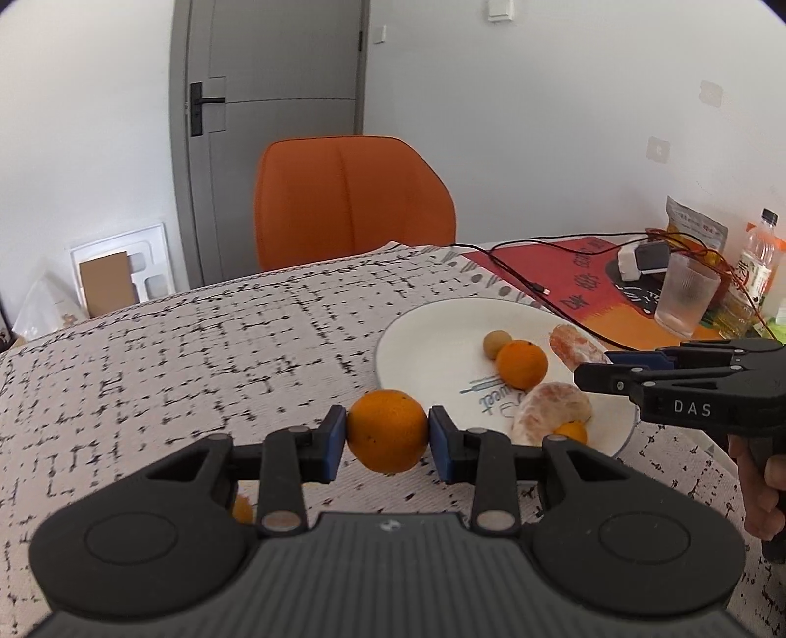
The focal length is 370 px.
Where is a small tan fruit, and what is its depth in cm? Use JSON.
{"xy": [496, 343], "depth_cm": 30.5}
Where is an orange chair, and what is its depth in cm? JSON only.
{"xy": [351, 201], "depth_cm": 76.1}
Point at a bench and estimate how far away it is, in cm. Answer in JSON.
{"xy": [196, 343], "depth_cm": 31.2}
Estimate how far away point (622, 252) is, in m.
0.52
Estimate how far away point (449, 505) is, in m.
0.20
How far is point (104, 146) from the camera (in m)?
0.98
